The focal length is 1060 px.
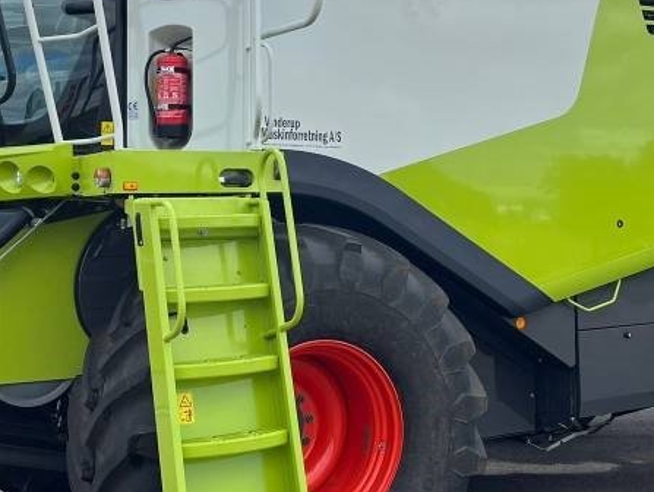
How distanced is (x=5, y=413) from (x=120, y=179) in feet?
4.73

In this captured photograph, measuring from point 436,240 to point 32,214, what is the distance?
1.47 metres

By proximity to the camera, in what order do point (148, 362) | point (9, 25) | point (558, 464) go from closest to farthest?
point (148, 362) → point (9, 25) → point (558, 464)

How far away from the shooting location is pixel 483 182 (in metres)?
4.19

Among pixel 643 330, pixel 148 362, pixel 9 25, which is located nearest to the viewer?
pixel 148 362

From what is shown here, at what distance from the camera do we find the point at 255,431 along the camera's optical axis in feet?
10.9

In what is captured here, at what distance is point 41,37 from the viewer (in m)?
3.83

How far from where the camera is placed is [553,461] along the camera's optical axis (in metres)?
6.44

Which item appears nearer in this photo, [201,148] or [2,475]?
[201,148]

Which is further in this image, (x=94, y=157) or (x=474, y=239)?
(x=474, y=239)

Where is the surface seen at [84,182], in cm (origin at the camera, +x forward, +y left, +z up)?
(336, 76, 20)

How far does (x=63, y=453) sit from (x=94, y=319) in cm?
67

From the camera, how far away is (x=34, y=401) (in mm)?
4004

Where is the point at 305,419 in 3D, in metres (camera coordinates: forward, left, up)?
(3.78, 0.07, -0.60)

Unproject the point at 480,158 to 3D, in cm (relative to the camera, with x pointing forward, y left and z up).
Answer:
(419, -61, 35)

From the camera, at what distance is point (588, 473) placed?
6108 millimetres

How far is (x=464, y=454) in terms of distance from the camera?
146 inches

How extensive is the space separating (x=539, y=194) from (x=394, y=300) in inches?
39.5

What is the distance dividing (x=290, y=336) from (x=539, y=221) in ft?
4.34

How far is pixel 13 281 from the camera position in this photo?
3766mm

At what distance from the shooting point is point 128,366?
10.9 feet

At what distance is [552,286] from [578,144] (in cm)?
61

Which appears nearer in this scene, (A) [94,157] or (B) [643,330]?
(A) [94,157]
